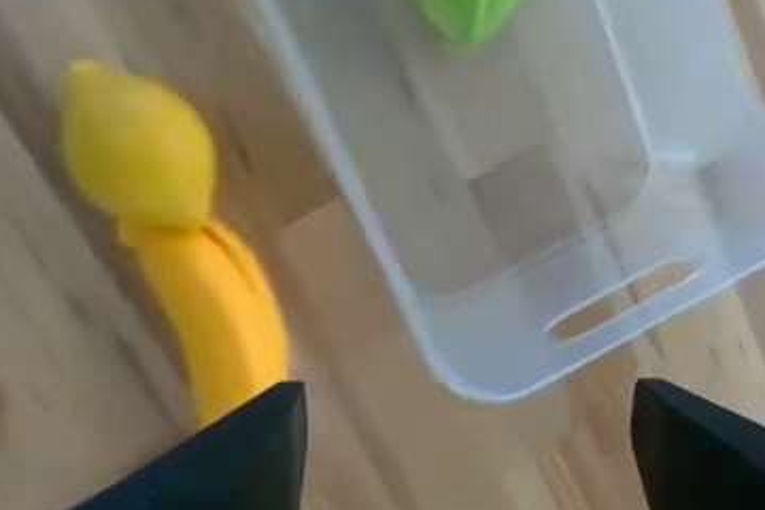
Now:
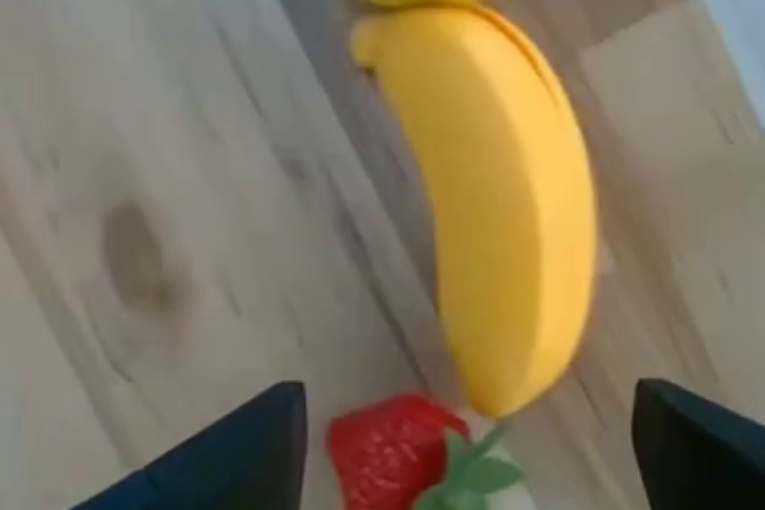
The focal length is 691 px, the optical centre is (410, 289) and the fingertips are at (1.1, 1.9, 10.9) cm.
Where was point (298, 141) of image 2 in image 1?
[80, 292]
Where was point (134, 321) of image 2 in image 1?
out of view
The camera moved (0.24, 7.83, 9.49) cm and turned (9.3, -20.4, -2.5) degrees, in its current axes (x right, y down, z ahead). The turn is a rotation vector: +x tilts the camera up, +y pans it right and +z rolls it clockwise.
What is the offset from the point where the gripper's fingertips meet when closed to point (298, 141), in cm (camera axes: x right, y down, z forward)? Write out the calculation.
In image 1: (80, 292)
Lens distortion: small
With the camera's turn undone = (80, 292) rotated by (-9.3, 20.4, 2.5) degrees = (344, 392)
Disparity in y = 392 - 141 = 251 px
Pixels from centre = 392 - 289 = 103 px
Depth = (focal length * move down - pixels from centre * move ahead) / disparity = (691 * 7.83 - 103 * 9.49) / 251 = (5410.53 - 977.47) / 251 = 4433.06 / 251 = 17.7 cm
Right of the camera = (x - centre x) * depth / focal length = (298 - 410) * 17.7 / 691 = -2.9 cm
Down from the camera = (y - centre y) * depth / focal length = (141 - 289) * 17.7 / 691 = -3.8 cm
From the fingertips = (right, down, depth) - fingertips = (-2.9, -3.8, 17.7) - (1.1, 1.9, 10.9) = (-4.0, -5.7, 6.8) cm
If I closed now, would that point be between the fingertips? no
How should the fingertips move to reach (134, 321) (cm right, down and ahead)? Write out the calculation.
In image 1: out of view, so can't triangulate
Depth by eye: about 18.3 cm
Right of the camera = (x - centre x) * depth / focal length = (134 - 410) * 18.3 / 691 = -7.3 cm
Down from the camera = (y - centre y) * depth / focal length = (321 - 289) * 18.3 / 691 = 0.8 cm
From the fingertips = (right, down, depth) - fingertips = (-7.3, 0.8, 18.3) - (1.1, 1.9, 10.9) = (-8.4, -1.1, 7.4) cm
If I closed now, would that point be between the fingertips? no
